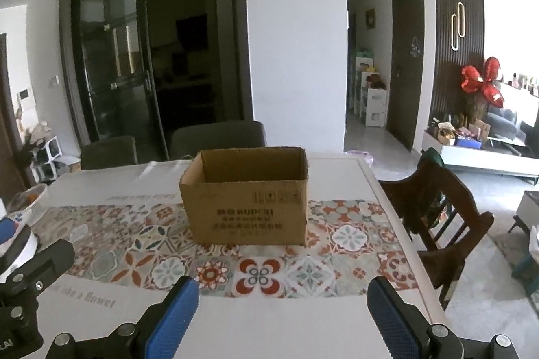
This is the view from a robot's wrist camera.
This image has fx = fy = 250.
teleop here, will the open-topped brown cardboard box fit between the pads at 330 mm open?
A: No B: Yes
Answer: B: Yes
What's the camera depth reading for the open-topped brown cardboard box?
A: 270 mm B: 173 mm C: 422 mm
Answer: C: 422 mm
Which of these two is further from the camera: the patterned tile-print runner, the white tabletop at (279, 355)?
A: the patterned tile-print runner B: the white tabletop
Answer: A: the patterned tile-print runner
